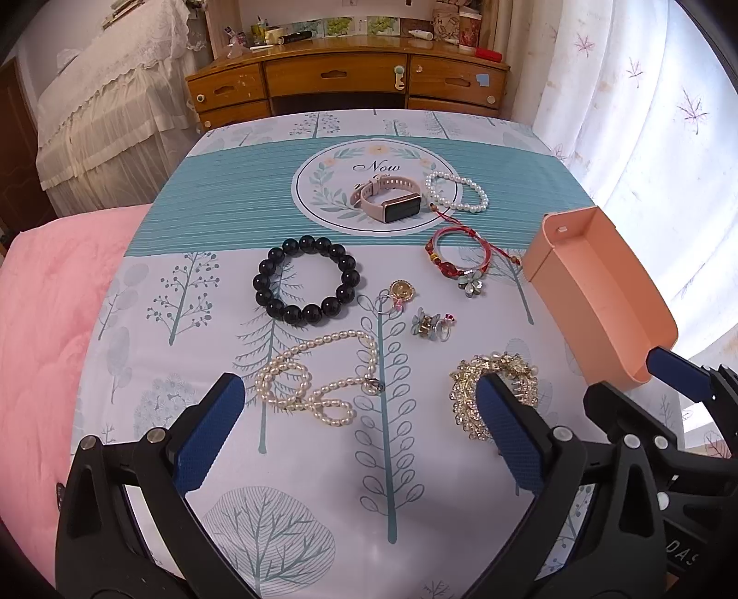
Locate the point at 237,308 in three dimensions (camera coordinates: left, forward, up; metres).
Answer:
(0.106, 0.227, -0.016)

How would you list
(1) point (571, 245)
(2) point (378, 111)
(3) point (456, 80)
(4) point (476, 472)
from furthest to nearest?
(3) point (456, 80), (2) point (378, 111), (1) point (571, 245), (4) point (476, 472)

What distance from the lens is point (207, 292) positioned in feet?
0.77

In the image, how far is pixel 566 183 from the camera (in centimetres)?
33.1

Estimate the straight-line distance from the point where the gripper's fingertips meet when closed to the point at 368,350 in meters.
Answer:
0.07

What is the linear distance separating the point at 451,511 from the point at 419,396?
88mm

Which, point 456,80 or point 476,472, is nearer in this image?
point 476,472

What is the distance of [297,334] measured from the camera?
21.3 centimetres

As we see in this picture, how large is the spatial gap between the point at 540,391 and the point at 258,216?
1.048 feet

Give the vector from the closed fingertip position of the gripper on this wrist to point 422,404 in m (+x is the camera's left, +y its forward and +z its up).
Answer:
(-0.042, 0.050, -0.044)

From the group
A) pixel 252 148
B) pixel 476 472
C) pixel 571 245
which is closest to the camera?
pixel 476 472

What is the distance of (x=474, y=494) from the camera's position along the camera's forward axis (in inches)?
5.58

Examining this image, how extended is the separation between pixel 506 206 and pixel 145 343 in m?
0.41

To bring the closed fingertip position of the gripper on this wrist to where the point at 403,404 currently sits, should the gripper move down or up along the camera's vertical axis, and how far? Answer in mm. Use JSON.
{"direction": "down", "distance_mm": 44}

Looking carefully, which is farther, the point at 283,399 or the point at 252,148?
the point at 252,148

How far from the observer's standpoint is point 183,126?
883 millimetres

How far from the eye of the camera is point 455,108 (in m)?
0.81

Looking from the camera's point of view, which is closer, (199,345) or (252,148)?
(199,345)

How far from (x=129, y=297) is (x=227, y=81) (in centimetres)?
95.5

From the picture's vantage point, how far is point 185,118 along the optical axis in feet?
2.88

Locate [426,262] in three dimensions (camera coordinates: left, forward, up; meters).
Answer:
(-0.058, 0.247, 0.024)

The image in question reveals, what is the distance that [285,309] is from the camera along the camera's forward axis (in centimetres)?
21.1

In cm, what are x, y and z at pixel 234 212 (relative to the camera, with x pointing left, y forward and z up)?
(14.7, 29.7, 8.9)

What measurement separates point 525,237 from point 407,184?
143 mm

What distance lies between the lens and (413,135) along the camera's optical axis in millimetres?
387

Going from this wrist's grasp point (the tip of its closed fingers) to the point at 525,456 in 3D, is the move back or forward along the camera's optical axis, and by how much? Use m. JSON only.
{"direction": "back", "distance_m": 0.065}

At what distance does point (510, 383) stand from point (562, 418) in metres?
0.06
